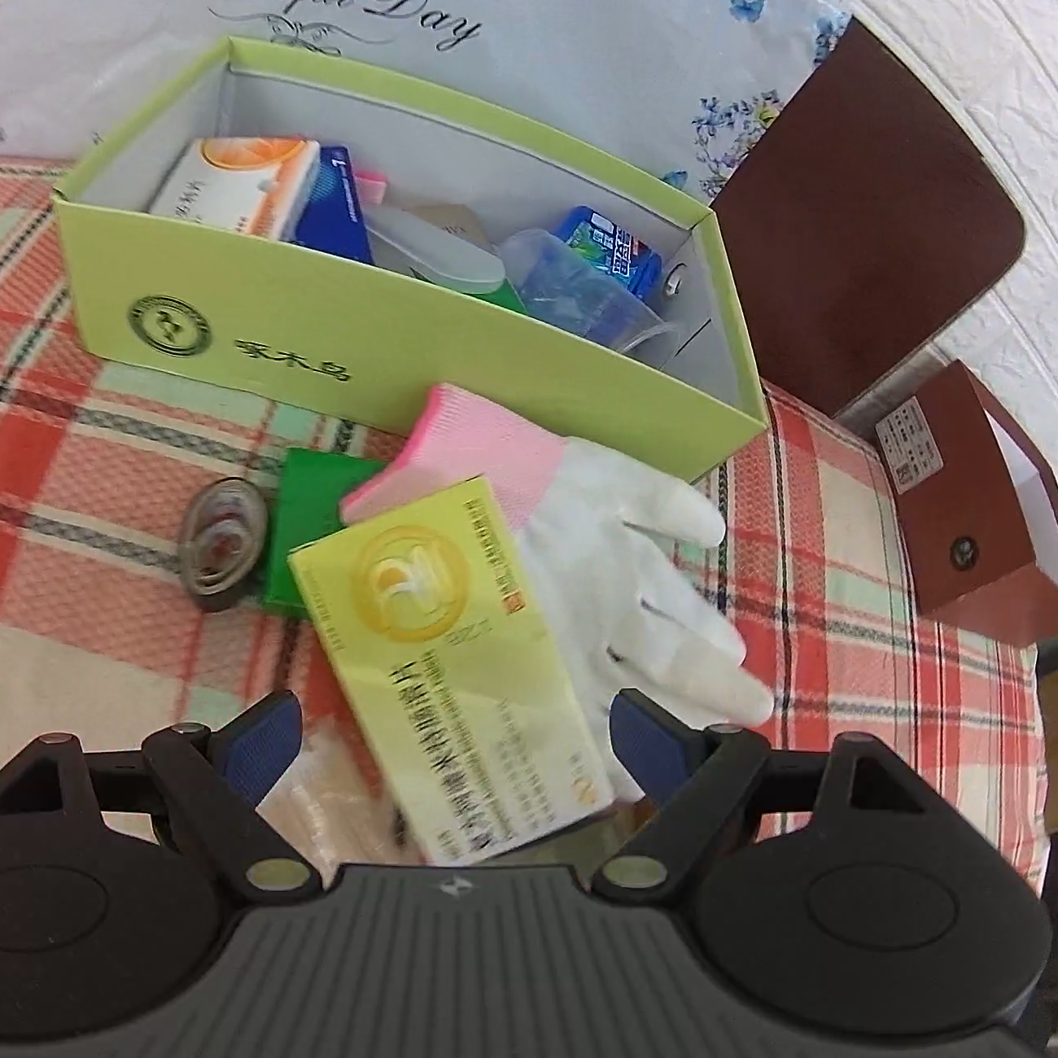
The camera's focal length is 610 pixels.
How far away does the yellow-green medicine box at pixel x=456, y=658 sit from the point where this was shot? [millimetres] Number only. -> 181
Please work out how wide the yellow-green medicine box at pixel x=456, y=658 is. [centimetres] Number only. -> 6.6
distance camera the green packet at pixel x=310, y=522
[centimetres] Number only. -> 20.6
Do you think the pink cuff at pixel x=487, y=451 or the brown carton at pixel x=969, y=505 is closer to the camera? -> pink cuff
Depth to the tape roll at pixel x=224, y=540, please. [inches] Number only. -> 7.7
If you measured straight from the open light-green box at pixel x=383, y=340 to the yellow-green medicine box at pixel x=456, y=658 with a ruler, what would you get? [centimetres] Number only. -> 10.8
